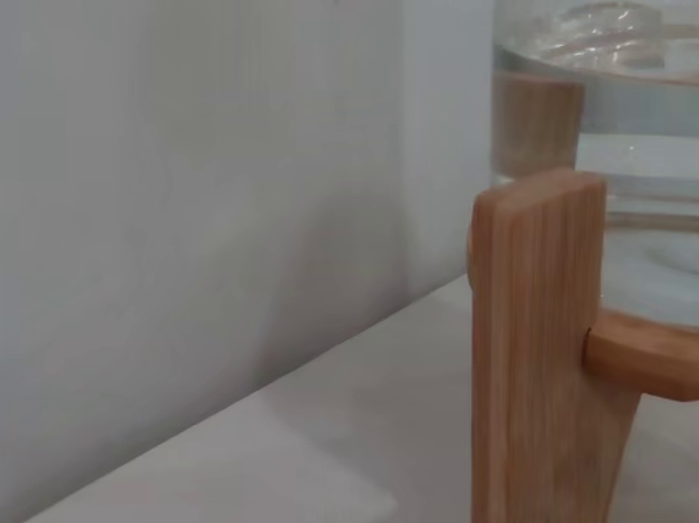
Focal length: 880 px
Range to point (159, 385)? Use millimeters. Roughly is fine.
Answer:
Roughly 367 mm.
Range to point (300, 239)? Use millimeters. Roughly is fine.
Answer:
Roughly 406 mm.
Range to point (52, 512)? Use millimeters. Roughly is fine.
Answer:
Roughly 325 mm.
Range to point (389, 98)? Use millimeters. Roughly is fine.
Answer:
Roughly 424 mm.
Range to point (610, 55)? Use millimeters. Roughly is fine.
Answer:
Roughly 237 mm.
